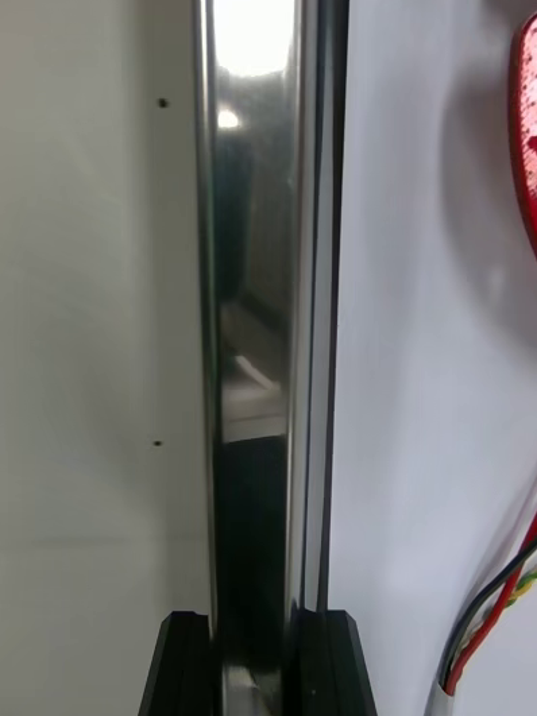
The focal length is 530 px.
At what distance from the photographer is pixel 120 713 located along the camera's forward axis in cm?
15.5

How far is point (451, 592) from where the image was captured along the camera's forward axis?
0.512ft

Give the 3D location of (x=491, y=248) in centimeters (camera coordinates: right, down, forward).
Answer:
(5.4, -2.6, 12.9)

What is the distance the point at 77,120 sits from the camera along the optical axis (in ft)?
0.35

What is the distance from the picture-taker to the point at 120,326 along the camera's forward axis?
0.12m

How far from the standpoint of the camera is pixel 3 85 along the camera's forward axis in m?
0.10

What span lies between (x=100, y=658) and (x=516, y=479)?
127 millimetres

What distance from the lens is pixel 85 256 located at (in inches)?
4.57

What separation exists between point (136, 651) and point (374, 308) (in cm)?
11.6

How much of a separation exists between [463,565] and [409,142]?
0.12 meters

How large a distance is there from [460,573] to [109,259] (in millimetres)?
130

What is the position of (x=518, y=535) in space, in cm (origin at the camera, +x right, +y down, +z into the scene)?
(7.2, 5.1, 15.2)

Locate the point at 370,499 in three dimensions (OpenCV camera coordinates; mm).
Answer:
(28, 38, 144)

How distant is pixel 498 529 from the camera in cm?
15.1

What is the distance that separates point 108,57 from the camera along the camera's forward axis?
105mm

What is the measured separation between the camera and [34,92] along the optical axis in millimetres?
106
